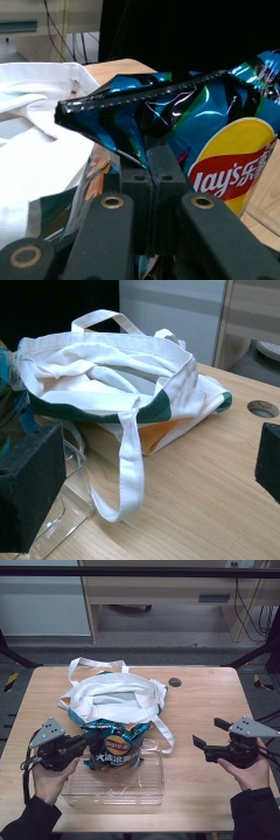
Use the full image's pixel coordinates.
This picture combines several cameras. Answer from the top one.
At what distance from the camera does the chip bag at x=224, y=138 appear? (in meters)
0.13 m.
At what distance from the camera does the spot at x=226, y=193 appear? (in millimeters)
147 mm.
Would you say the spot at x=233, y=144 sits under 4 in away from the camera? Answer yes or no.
No.
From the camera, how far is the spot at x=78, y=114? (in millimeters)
91 mm.
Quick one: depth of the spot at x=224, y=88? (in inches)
5 in.
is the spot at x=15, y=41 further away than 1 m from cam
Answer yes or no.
Yes.
